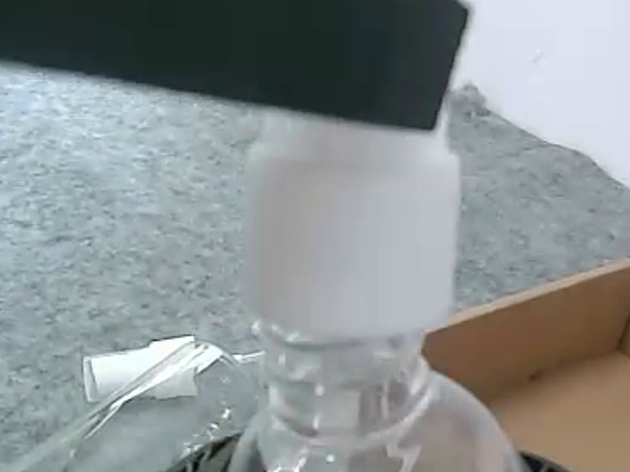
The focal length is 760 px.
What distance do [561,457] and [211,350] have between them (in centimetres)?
15.1

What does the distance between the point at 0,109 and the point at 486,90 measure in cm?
33.4

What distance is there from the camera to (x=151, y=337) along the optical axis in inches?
12.99

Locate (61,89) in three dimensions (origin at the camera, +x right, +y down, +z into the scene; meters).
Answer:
(-0.161, -0.093, 0.519)

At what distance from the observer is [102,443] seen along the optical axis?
279mm

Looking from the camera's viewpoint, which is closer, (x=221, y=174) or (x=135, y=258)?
(x=135, y=258)

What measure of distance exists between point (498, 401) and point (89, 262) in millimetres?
199

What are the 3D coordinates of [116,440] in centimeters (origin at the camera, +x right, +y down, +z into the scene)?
(-7.2, 7.4, 28.0)

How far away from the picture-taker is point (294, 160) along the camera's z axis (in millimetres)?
92

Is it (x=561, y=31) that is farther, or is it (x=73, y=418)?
(x=561, y=31)

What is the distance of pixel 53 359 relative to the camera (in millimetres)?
313

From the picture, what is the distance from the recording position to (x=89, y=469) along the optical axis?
0.268m

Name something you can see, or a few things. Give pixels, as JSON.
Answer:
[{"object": "upright clear plastic bottle", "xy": [364, 421]}]

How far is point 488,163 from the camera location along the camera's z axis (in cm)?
50.8

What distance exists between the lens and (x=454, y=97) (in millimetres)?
589

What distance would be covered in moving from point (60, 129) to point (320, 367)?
41.1cm

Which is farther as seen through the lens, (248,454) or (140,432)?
(140,432)

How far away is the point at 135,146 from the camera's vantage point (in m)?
0.468
